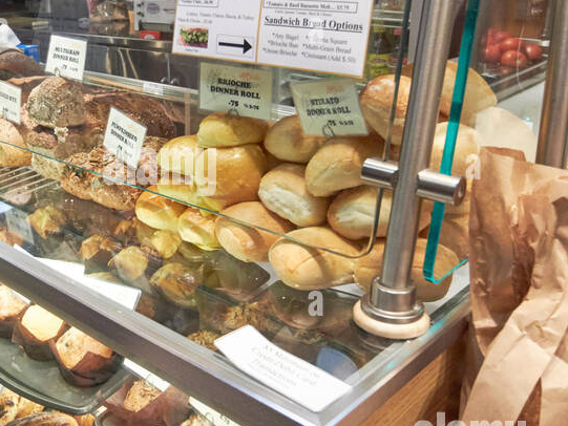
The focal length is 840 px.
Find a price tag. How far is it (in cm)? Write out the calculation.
Pixel: (280, 368)
Opposite edges: (222, 337), (336, 398)
Size in the image = √((336 - 222)² + (398 - 337)²) = 129 px
True size ≈ 13.8 cm
Distance = focal length × true size / size in the image = 840 × 13.8 / 129 = 89.9 cm
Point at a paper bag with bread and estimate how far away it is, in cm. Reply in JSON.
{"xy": [553, 423], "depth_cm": 81.2}
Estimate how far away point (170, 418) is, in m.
1.246
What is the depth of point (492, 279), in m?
0.885
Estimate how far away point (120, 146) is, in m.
1.202
